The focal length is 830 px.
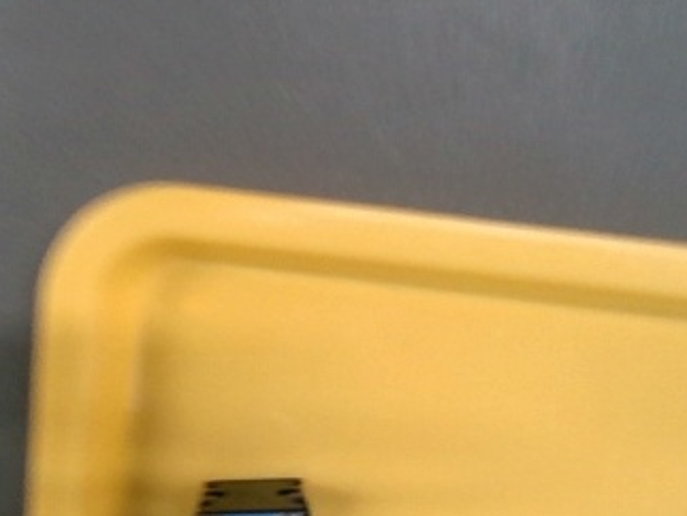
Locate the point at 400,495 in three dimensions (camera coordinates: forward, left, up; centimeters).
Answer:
(27.0, -1.9, -7.9)

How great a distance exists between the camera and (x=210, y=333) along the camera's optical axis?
0.26 metres

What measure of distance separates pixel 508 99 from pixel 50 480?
17.7 centimetres

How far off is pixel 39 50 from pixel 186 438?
0.13 metres

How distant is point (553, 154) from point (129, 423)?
15.5cm

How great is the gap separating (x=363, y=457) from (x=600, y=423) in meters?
0.08

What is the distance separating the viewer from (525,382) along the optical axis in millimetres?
269

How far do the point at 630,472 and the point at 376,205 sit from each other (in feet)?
0.40

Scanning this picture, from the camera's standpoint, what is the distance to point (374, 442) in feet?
0.88

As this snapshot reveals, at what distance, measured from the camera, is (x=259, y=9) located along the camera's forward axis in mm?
252

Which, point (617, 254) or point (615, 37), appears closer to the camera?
point (617, 254)

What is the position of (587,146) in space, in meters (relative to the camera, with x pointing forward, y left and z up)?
(0.264, -0.072, 0.033)

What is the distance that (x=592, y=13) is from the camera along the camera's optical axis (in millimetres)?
260

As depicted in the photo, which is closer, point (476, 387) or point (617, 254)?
point (617, 254)

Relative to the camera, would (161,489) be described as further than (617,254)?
Yes

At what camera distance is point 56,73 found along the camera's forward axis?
24.9 centimetres

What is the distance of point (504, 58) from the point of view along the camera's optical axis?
259 millimetres

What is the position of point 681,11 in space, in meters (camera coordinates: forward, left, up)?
(0.262, -0.097, 0.070)

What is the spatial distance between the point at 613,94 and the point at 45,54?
0.17 metres

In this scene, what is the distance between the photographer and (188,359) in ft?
0.85

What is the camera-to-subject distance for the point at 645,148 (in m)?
0.27
